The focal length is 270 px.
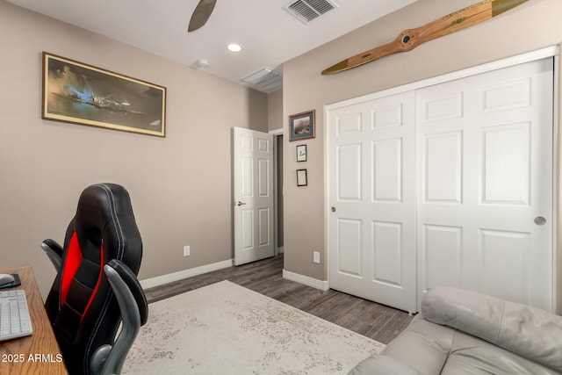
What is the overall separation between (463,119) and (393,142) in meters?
0.57

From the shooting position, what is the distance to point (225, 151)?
4.00 m

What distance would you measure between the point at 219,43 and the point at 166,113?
3.54ft

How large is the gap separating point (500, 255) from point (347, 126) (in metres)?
1.75

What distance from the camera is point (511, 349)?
41.9 inches

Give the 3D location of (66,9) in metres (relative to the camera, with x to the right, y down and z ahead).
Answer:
(-1.95, -1.62, 2.43)

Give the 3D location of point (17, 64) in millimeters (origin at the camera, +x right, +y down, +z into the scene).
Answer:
(-2346, -1093, 2381)

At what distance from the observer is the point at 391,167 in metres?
2.60

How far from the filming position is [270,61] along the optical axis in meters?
3.46

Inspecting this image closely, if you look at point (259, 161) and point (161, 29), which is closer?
point (161, 29)

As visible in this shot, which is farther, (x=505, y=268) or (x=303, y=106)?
(x=303, y=106)

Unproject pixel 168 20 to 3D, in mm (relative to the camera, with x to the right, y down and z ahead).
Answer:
(-1098, -1623, 2605)

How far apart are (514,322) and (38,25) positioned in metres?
4.07

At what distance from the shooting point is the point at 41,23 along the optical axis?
8.21 ft

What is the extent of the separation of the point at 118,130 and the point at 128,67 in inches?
29.3

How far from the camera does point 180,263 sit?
3492mm

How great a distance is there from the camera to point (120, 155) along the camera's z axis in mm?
2990

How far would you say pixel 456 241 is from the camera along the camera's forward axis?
224cm

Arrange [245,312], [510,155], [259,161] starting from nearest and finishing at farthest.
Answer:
[510,155] → [245,312] → [259,161]

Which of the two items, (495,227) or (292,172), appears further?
(292,172)

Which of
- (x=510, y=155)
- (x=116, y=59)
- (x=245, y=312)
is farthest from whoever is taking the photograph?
(x=116, y=59)

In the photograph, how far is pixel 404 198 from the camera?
2.52 m

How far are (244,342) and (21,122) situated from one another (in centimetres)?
273
